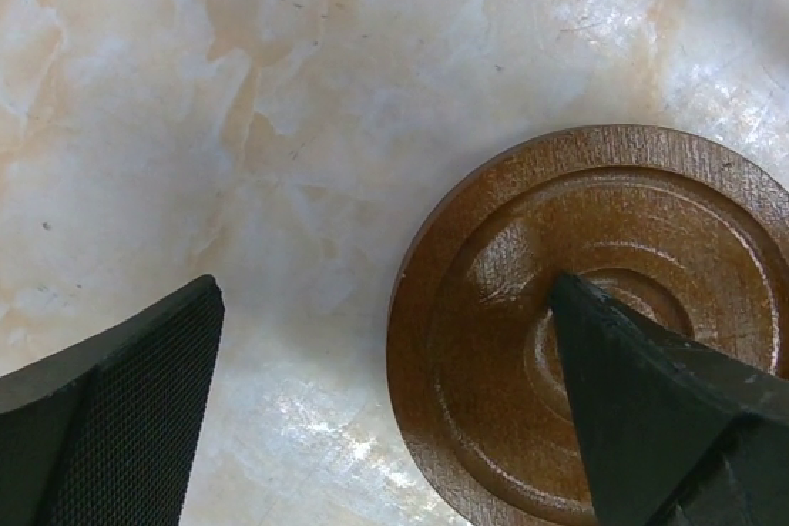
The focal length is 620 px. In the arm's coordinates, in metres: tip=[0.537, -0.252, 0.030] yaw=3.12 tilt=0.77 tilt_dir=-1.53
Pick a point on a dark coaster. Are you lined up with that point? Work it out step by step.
Dark coaster: pixel (570, 228)
Where the gripper would land, going straight down: (387, 289)
Error right in the picture ≈ 0.044 m
Error up in the picture ≈ 0.015 m
Picture right, in the arm's axes = (cos(yaw), sin(yaw)) = (cos(3.12), sin(3.12)) = (-1.000, 0.022)
Picture up, in the arm's axes = (-sin(yaw), cos(yaw)) = (-0.022, -1.000)
Move = error right × picture right + error up × picture up = 0.044 × (-1.000, 0.022) + 0.015 × (-0.022, -1.000) = (-0.044, -0.014) m
New position = tip + move = (0.537, -0.252) + (-0.044, -0.014) = (0.493, -0.266) m
Length of the move = √((-0.044)² + (-0.014)²) = 0.046 m
Lined up (within 0.02 m)? 0.046 ≥ 0.02, so no
